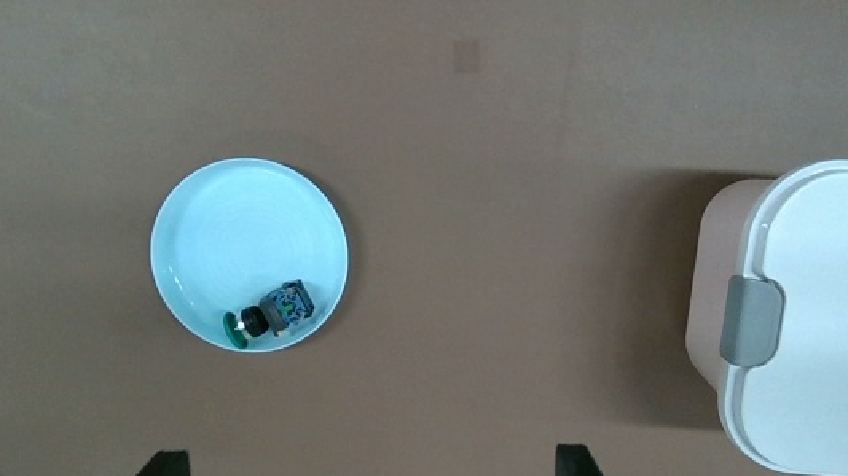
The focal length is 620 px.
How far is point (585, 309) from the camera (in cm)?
59.5
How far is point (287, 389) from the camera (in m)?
0.61
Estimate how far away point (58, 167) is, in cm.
57.9
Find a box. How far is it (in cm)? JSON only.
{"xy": [842, 317], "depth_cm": 44.0}
